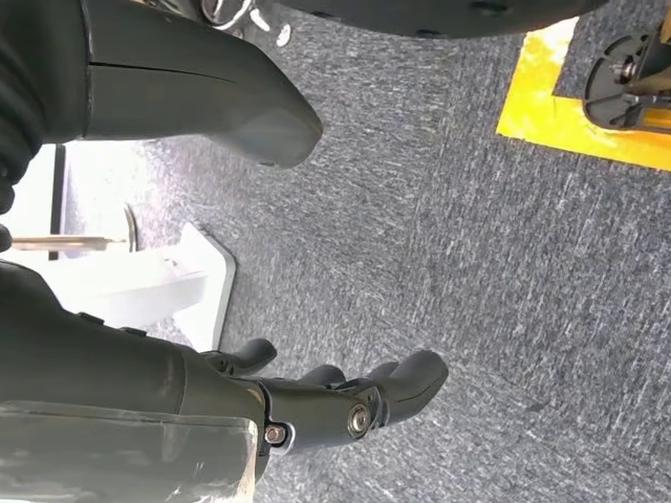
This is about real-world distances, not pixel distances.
The vector from pixel <67, 169> to pixel <533, 389> has a length of 283.9 centimetres.
The vector from pixel <613, 171> to pixel <529, 392> has a length of 29.3 centimetres.
The vector from pixel <528, 374> to pixel <447, 99> has a length of 41.2 centimetres.
Pixel <264, 327> lies at roughly 106.0 centimetres from the camera.
Pixel <447, 99> appears at a camera distance of 68.8 centimetres.
Relative to the camera, pixel <529, 392> sits at a depth of 59.5 centimetres.
